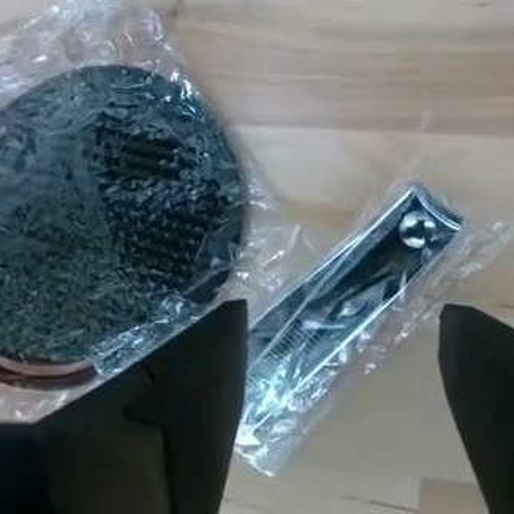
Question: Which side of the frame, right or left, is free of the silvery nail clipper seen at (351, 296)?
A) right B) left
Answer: B)

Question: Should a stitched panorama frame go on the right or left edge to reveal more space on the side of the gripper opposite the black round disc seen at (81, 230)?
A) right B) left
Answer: A)

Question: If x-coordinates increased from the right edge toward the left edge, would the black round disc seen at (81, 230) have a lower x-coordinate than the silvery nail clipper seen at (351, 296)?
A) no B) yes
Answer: A)

